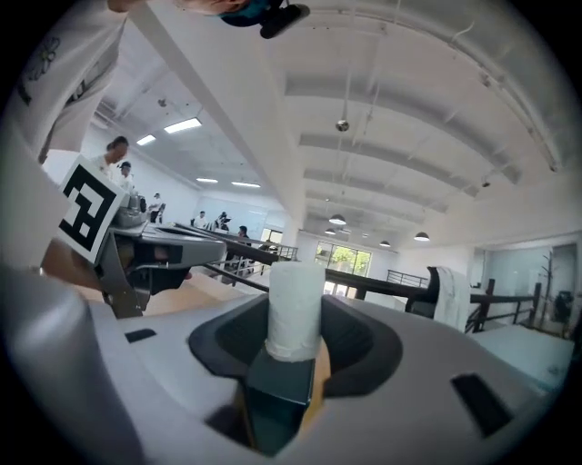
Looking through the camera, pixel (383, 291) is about 27.7 inches away.
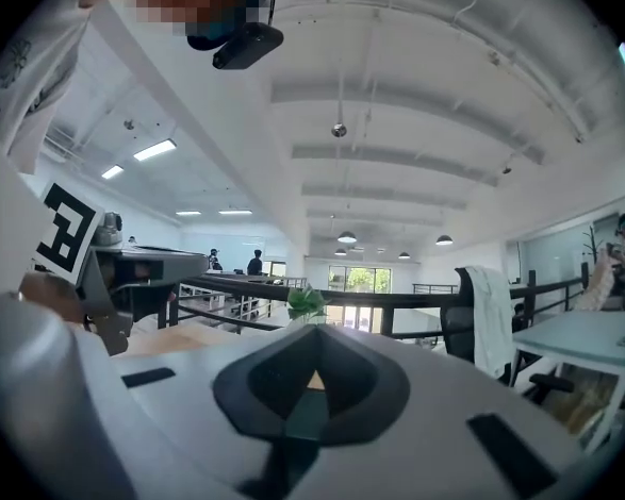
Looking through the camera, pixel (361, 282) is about 251.7 inches away.
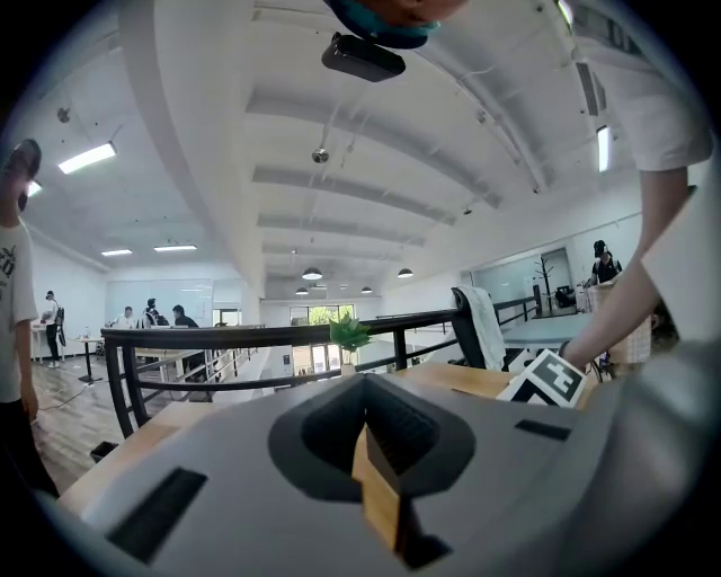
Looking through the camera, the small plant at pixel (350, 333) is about 19.2 inches away.
